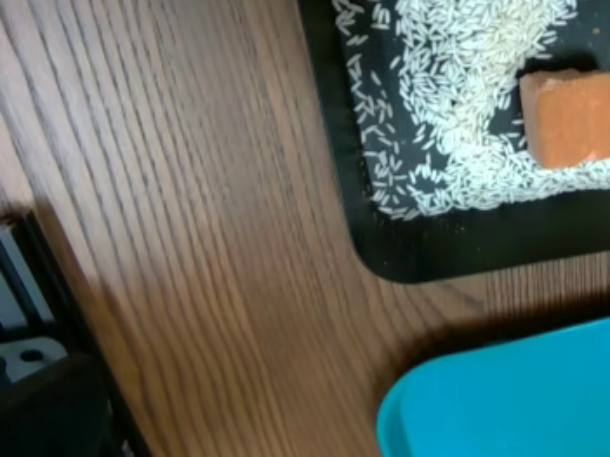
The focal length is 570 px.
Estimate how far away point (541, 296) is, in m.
0.290
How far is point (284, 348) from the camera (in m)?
0.298
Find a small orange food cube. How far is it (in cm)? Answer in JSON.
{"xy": [574, 103], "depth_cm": 22.3}
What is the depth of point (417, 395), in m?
0.313
